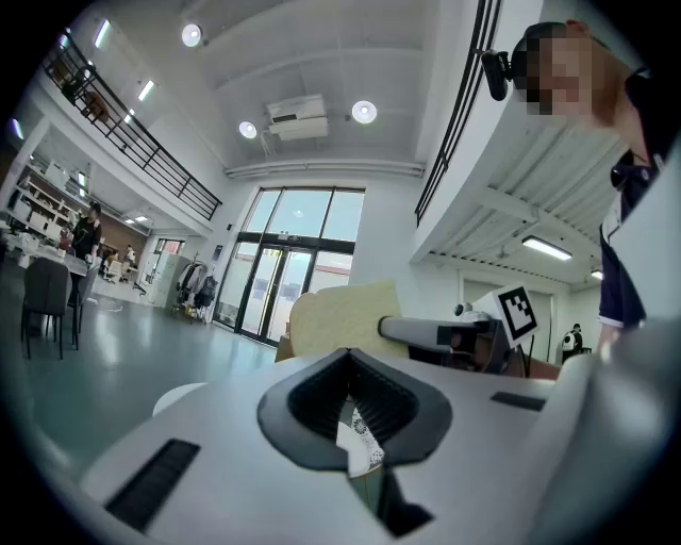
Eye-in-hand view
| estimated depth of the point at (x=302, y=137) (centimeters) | 342 |
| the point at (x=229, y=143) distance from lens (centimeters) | 379 |
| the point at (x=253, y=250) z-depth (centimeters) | 412 |
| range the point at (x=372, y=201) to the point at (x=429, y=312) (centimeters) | 279 |
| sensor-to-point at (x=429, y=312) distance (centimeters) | 282 |
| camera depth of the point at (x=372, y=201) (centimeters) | 369 |
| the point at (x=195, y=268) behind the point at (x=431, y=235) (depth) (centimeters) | 114 |
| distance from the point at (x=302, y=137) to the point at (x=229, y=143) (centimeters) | 282 |
